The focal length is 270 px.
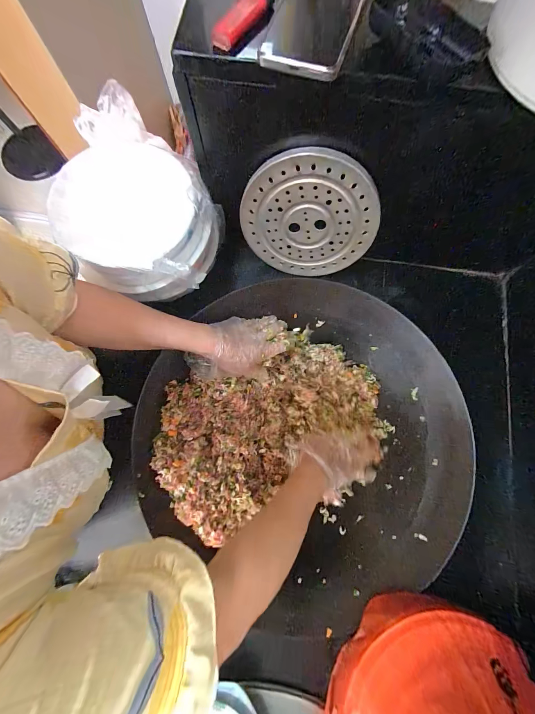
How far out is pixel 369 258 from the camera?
463 millimetres

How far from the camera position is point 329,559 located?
0.46m

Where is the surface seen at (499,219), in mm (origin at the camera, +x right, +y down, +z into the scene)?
(300, -178, 351)

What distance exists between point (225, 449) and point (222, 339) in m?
0.19

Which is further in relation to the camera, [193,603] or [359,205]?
[359,205]

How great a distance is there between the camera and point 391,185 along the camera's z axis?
370 mm

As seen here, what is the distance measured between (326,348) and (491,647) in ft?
1.46

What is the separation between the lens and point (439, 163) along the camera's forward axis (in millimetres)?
329

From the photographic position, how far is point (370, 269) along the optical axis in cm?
47.4

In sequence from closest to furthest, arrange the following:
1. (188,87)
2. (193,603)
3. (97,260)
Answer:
(193,603), (188,87), (97,260)

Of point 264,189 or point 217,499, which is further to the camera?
point 217,499

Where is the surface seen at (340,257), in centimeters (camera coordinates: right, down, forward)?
(12.4, -17.0, 46.3)

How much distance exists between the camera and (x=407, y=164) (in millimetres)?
343

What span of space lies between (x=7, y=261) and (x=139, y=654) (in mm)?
356

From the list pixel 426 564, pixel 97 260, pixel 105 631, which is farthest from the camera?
pixel 426 564

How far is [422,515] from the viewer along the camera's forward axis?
1.494 feet

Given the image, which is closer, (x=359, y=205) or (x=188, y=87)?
(x=188, y=87)

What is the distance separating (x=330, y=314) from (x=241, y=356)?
8.51 inches

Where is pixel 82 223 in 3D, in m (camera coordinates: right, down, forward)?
(-0.245, -0.176, 0.359)

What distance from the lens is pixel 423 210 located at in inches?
15.06

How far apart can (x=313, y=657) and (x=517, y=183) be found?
0.69 m

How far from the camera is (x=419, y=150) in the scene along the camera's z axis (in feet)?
1.06
